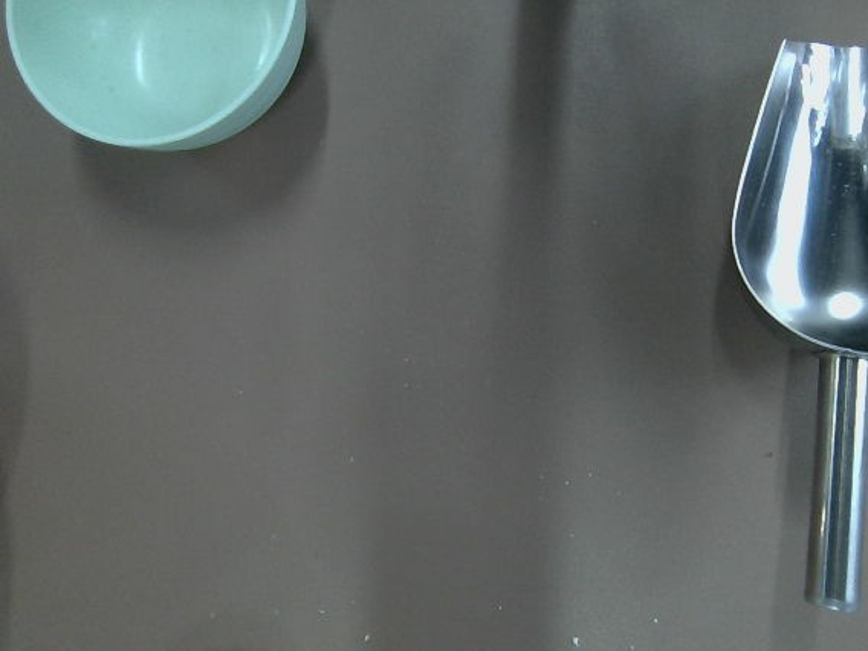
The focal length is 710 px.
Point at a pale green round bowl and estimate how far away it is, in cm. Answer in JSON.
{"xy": [153, 48], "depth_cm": 35.4}
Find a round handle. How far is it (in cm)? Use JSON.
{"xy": [839, 483], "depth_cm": 26.4}
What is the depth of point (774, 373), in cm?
31.7
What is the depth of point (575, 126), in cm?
33.5
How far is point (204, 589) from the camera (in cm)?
34.3
